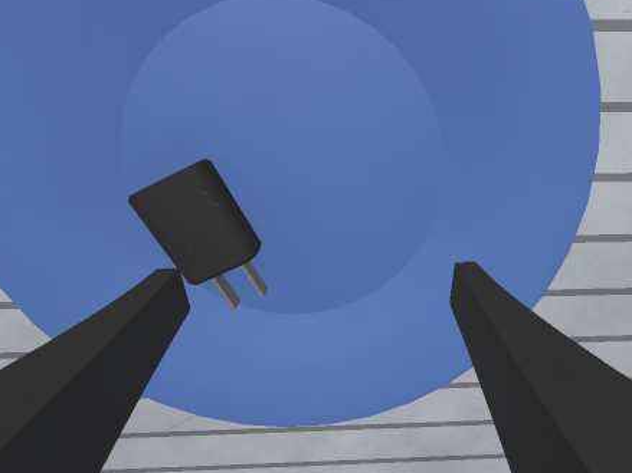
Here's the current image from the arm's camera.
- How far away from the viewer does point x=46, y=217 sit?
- Roughly 13.5 cm from the viewpoint.
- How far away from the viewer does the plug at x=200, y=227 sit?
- Roughly 12.4 cm from the viewpoint.
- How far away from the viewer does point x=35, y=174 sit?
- Roughly 12.9 cm from the viewpoint.
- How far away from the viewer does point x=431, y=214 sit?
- Roughly 13.3 cm from the viewpoint.
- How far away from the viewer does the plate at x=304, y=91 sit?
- Roughly 12.0 cm from the viewpoint.
